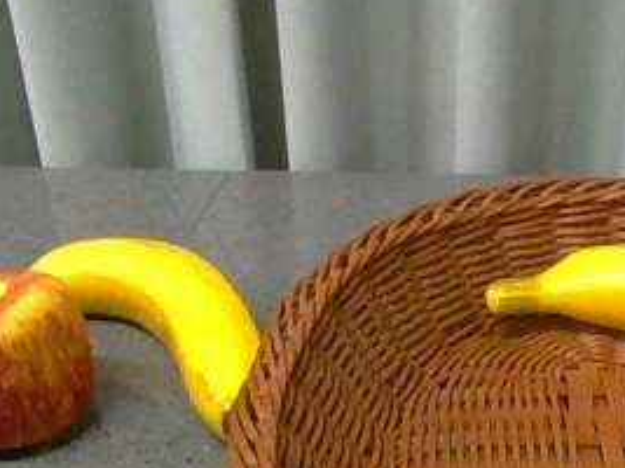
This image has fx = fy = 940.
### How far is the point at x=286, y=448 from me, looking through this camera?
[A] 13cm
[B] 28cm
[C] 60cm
B

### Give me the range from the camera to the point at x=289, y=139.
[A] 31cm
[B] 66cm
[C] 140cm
B

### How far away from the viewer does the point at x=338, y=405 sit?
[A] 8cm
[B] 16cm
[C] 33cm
C

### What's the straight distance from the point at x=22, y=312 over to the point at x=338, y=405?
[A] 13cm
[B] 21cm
A

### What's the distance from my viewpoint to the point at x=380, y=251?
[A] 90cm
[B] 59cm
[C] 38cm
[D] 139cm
C

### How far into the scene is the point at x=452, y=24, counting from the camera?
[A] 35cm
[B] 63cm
B

